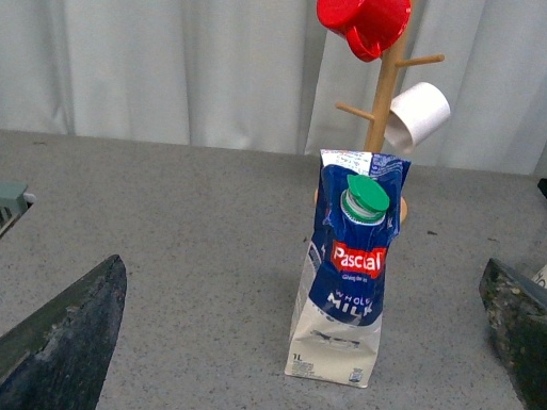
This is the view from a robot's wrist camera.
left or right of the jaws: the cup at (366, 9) right
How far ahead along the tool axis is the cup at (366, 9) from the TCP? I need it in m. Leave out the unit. 0.351
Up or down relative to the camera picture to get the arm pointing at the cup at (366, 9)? up
